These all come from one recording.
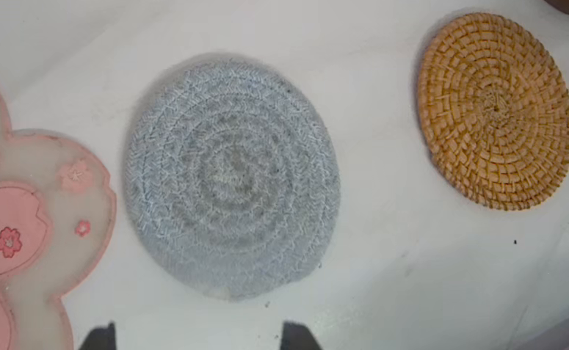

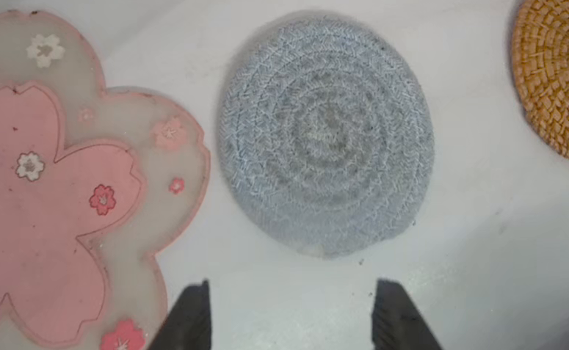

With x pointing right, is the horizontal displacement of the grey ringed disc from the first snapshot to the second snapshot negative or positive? positive
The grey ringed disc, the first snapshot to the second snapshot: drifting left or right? right
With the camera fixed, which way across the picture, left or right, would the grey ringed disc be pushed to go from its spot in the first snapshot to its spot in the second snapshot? right
